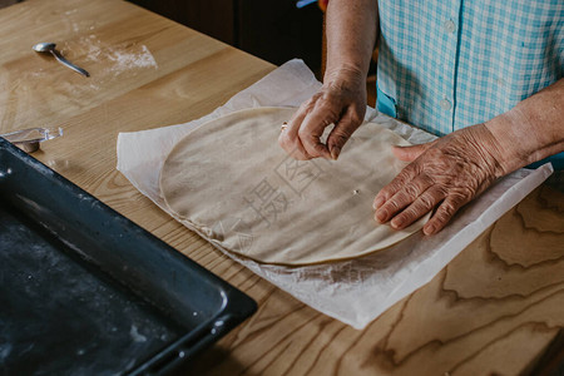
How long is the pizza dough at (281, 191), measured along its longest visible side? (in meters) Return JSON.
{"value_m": 0.357}
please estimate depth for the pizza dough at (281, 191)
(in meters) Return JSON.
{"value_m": 1.148}
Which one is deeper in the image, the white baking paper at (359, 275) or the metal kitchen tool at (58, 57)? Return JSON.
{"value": "metal kitchen tool"}
